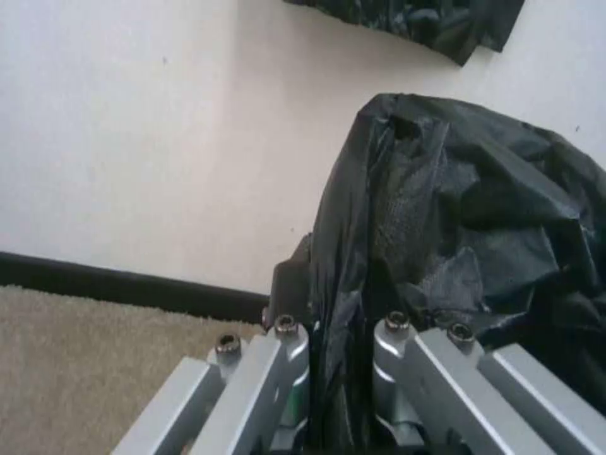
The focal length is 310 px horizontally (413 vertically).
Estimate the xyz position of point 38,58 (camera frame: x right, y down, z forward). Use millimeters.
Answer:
(-324, -157, 372)

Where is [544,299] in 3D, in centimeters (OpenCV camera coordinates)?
(10.3, 2.2, 13.1)

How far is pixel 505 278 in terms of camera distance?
0.131m

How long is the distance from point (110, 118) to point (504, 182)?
0.454 meters

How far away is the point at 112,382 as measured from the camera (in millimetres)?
457

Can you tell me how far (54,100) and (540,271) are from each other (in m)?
0.519

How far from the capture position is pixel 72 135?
1.365 ft

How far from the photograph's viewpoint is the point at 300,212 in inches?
19.08

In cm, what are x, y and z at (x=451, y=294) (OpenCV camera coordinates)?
(6.3, 2.1, 13.0)

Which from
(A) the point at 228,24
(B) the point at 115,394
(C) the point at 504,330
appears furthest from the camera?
(B) the point at 115,394

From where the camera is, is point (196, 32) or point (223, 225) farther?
point (223, 225)

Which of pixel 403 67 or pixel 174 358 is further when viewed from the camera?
pixel 174 358

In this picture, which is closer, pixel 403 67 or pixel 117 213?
pixel 403 67

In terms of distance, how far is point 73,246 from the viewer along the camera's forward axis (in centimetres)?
49.6

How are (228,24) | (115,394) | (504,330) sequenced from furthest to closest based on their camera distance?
(115,394) → (228,24) → (504,330)

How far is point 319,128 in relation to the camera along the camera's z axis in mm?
425

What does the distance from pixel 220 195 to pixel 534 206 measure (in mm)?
407

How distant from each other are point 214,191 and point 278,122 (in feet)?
0.418

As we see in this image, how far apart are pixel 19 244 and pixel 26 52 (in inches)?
9.68

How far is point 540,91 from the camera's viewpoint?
410 millimetres

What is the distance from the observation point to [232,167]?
447mm

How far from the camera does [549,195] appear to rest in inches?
4.98

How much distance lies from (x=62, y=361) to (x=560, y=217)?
1.955 ft
